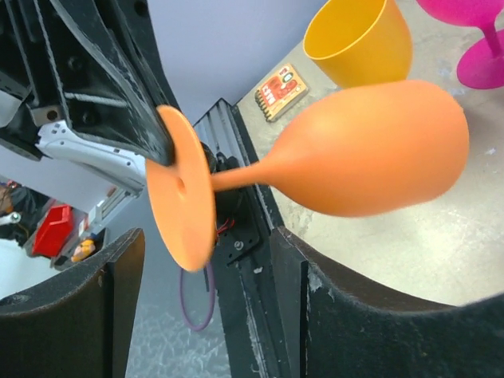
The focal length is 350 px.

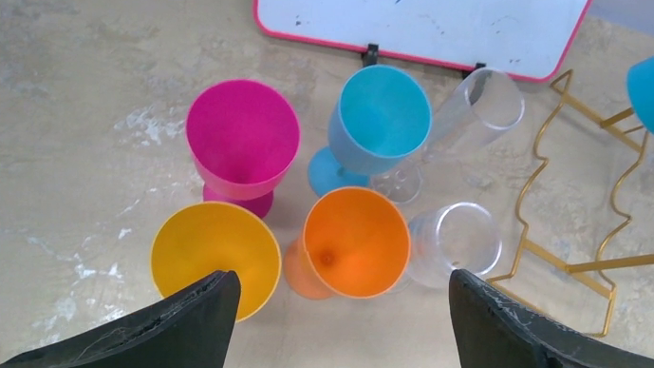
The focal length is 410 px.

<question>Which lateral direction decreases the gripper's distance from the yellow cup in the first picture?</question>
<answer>right</answer>
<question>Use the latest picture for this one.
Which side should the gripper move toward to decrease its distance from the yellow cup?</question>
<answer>left</answer>
